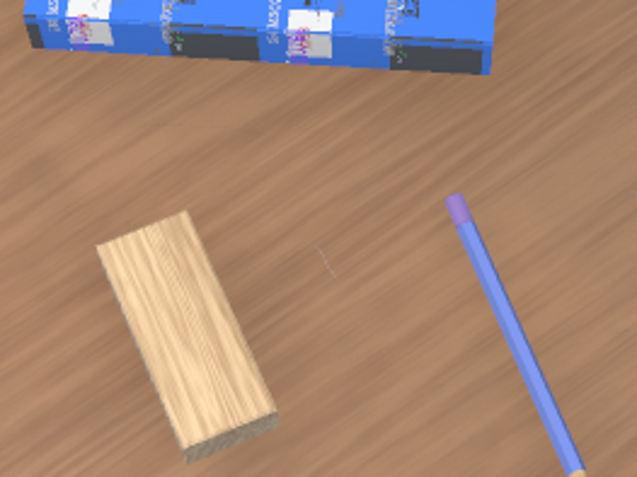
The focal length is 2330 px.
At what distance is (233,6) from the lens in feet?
3.28

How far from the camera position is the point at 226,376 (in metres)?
0.94

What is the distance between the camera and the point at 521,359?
953 mm

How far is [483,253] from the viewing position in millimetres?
973

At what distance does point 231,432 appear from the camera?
36.75 inches

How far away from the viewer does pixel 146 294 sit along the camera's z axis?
3.131ft

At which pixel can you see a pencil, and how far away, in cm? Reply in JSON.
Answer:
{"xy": [519, 345], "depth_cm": 95.6}

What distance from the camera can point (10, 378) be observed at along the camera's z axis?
96.5cm

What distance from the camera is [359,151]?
3.288 feet

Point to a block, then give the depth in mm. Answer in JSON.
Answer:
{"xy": [187, 337], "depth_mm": 946}
